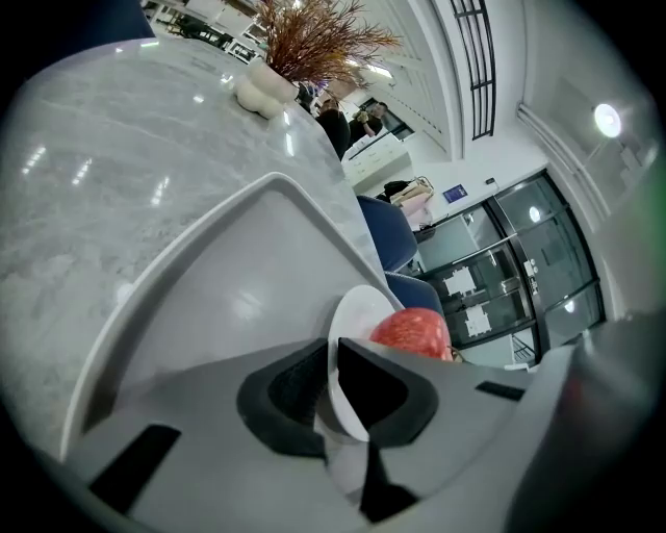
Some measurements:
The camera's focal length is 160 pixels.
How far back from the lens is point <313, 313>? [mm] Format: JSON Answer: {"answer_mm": 130}
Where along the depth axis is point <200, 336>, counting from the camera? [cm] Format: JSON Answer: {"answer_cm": 6.3}
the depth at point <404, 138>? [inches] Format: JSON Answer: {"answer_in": 128.0}
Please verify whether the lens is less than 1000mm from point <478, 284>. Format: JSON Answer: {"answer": false}
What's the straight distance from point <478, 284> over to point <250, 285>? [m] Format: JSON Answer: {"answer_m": 3.663}
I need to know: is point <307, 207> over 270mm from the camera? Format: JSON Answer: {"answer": false}
